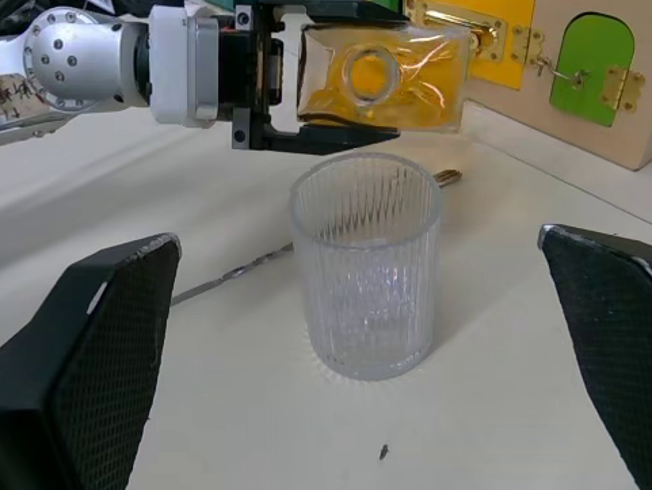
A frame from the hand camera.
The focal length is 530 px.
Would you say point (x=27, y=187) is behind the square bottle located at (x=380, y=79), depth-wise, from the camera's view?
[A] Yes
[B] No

A

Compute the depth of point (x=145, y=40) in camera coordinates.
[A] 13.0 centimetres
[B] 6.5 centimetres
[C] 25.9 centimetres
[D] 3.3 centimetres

C

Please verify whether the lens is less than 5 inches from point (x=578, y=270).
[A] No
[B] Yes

B

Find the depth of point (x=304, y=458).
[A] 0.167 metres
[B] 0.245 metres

B

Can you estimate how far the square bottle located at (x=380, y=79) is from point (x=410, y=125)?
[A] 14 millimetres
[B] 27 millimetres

B

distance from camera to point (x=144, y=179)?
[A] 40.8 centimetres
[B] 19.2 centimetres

A

